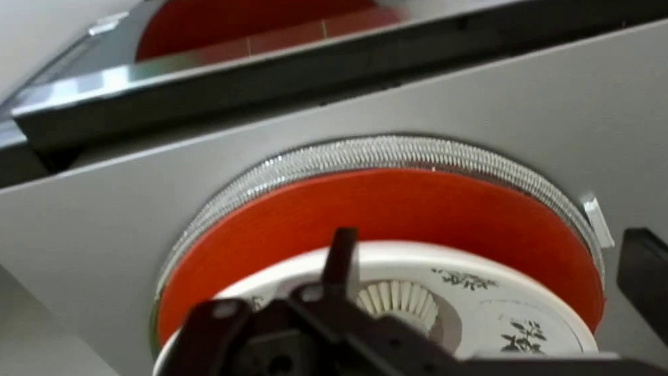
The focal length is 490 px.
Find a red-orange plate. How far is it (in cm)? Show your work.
Pixel: (413, 206)
Endpoints: (171, 247), (590, 229)
Size in pixels = sqrt((590 - 171)^2 + (247 - 229)^2) = 419 px
Actual size ≈ 31.5 cm
Depth = focal length * actual size / size in pixels = 490 * 31.5 / 419 = 36.8 cm
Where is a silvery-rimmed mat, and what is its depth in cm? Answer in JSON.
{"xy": [399, 149], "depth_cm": 32.3}
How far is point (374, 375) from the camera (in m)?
0.09
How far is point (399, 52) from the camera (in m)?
0.29
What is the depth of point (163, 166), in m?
0.33
